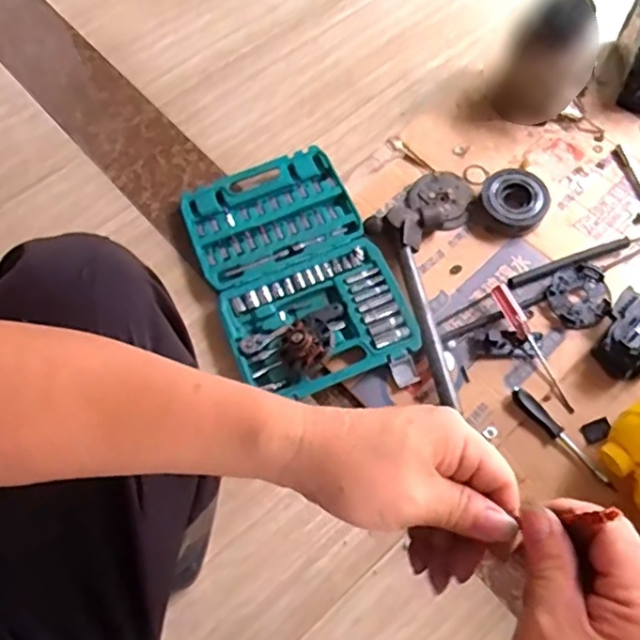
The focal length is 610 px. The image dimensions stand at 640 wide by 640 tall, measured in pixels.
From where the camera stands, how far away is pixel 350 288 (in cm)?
89.9

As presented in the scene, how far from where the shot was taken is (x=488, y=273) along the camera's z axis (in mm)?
938

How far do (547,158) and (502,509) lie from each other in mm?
864

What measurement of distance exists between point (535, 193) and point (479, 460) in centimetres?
75.3

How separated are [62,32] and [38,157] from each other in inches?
12.64

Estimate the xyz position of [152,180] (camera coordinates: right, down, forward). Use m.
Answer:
(-0.281, -0.234, 1.036)

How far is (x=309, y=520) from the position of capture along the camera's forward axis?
786mm

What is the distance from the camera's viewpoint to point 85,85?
3.753ft

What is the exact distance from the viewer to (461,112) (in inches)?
42.79

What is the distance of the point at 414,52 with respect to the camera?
1179mm

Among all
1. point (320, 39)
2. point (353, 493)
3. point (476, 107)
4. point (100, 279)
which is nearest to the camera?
point (353, 493)

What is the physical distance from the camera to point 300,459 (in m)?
0.306

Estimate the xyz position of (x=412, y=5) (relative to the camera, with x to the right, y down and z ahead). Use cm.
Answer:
(18.9, -64.5, 125.2)

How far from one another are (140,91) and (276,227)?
431mm

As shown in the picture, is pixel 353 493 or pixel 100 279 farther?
pixel 100 279

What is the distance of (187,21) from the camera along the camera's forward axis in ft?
4.017

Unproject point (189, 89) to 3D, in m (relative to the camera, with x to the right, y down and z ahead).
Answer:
(-0.240, -0.424, 1.132)

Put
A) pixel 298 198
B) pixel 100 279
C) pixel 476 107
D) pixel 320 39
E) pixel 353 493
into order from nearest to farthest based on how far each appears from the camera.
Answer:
pixel 353 493 < pixel 100 279 < pixel 298 198 < pixel 476 107 < pixel 320 39

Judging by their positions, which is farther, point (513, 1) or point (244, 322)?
point (513, 1)

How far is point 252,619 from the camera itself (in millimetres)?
755

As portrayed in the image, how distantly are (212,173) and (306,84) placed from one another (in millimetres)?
268

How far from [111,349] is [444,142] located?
2.806ft

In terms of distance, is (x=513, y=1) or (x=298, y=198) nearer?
(x=298, y=198)
